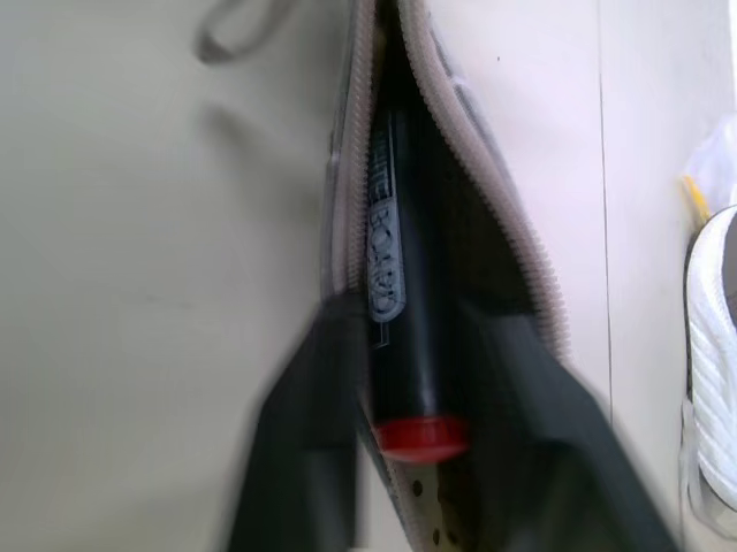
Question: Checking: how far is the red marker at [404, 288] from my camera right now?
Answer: 9.6cm

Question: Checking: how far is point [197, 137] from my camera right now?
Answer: 13.5cm

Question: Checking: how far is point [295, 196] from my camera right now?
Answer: 15.5cm

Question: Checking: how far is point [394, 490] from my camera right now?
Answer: 9.6cm

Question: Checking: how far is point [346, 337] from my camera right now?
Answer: 8.1cm

